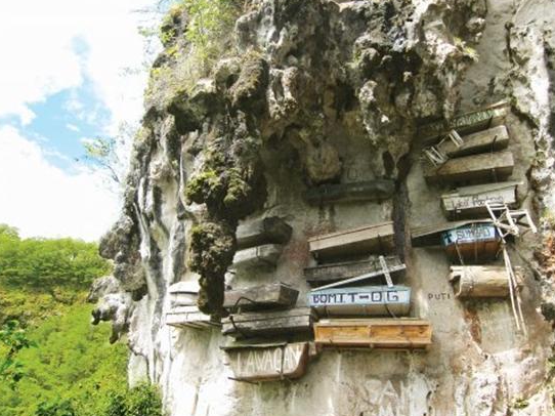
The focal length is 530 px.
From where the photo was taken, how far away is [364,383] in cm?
714

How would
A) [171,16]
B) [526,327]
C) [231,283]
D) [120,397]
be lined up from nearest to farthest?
[526,327] → [231,283] → [120,397] → [171,16]

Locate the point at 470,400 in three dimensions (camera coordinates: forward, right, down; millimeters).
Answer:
(6610, 2388, 2375)

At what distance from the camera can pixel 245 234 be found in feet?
27.2

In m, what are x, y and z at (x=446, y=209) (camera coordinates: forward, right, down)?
(7.27, 2.32, 0.02)

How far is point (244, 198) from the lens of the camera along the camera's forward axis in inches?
292

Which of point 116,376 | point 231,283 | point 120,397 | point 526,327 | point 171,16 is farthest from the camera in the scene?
point 116,376

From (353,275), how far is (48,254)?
23.9 meters

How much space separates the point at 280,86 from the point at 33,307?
22.0 m

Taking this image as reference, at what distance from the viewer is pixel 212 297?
24.9 ft

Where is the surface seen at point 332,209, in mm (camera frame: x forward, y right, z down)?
(8235, 850, 23)

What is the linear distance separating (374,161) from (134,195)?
5.99 m

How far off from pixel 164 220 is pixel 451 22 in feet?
20.3

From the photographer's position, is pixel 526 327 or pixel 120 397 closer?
pixel 526 327

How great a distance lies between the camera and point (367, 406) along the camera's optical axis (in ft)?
23.1

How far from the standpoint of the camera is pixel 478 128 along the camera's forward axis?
7.62 metres

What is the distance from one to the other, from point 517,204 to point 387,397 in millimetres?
3087

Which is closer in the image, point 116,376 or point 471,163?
point 471,163

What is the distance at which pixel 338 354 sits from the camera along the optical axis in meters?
7.32

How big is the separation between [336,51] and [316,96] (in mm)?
710

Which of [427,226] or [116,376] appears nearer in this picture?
[427,226]

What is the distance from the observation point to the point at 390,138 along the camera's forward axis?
7.64 meters

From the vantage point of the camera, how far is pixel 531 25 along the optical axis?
7.90m
